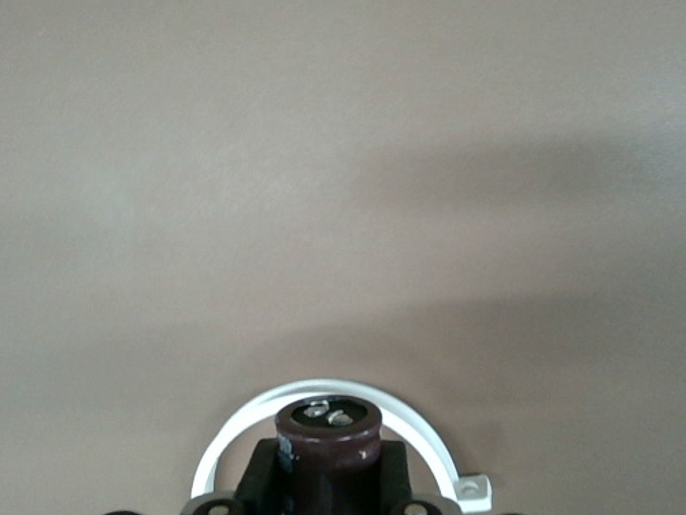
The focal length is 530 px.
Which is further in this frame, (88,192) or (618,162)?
(88,192)

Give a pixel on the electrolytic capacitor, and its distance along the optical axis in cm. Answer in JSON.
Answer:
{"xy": [327, 481], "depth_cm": 13.4}

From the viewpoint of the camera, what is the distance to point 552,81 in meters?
0.28

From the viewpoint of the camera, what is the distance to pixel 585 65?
0.907 ft

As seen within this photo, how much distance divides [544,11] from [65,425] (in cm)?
37.5

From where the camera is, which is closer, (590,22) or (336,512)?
(336,512)

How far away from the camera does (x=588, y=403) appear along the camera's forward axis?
0.991ft

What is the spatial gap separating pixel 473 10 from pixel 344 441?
23.7cm

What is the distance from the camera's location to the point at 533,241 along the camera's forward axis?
292 millimetres

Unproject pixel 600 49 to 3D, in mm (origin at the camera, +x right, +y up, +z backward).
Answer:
(134, 107, -275)

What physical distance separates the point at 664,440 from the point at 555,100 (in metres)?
0.21

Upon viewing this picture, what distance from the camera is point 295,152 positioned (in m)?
0.30

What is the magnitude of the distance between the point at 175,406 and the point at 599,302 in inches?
10.31

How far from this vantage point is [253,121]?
11.81 inches

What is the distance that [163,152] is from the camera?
0.31 metres

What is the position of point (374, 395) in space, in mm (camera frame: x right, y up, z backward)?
(18, -80, -304)

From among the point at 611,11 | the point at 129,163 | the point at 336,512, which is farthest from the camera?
the point at 129,163

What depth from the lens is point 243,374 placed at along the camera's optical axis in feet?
1.06
